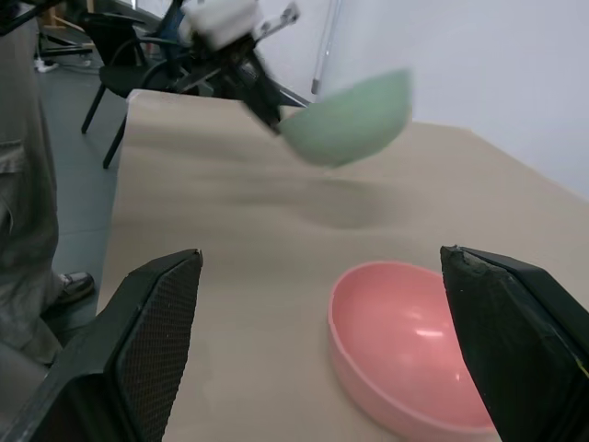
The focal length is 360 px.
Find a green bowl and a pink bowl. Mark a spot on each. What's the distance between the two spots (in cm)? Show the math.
Green bowl: at (342, 129), depth ≈ 32.9 cm
Pink bowl: at (398, 361), depth ≈ 26.7 cm
Offset across the image ≈ 19.0 cm
Depth offset = 32.9 − 26.7 = 6.2 cm
Distance = √(offset across the image² + depth offset²) = √(19.0² + 6.2²) = 20.0 cm
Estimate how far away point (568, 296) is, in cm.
6.7
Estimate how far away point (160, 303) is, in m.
0.072
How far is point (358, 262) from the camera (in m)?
0.361
